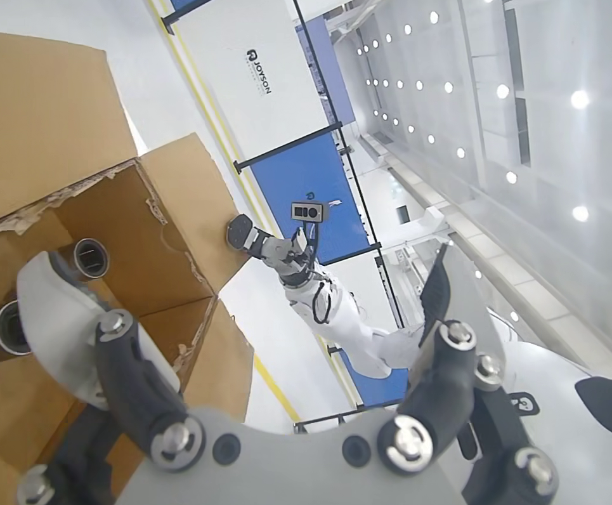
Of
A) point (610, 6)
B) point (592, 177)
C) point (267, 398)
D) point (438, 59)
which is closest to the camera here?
point (267, 398)

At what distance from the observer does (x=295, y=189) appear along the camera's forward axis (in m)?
3.214

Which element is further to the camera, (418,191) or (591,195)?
(418,191)

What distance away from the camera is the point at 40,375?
12.77 inches

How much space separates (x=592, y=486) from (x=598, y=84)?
4649 millimetres

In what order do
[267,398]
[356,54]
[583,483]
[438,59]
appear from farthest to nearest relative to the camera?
[356,54], [438,59], [267,398], [583,483]

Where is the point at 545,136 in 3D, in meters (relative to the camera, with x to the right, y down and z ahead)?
(3.356, -1.611, 4.135)

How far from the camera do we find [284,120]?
2.825 metres

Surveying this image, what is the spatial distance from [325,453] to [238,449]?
0.053 feet

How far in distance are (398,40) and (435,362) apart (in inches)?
303.91

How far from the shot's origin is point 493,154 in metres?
5.337

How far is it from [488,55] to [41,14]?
552.1cm

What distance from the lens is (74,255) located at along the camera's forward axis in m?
0.332

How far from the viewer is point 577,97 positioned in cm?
347.2

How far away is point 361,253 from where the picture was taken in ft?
11.955

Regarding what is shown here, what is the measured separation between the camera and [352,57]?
6515mm

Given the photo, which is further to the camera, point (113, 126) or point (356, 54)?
point (356, 54)

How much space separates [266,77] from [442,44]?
14.428ft

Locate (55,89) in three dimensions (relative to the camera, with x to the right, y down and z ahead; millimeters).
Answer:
(-212, -138, 231)

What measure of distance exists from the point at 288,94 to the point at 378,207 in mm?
4285

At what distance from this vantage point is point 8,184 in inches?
7.61

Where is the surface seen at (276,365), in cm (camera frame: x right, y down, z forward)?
(-25.9, 99.5, 272.9)

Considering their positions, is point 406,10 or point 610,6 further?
point 406,10
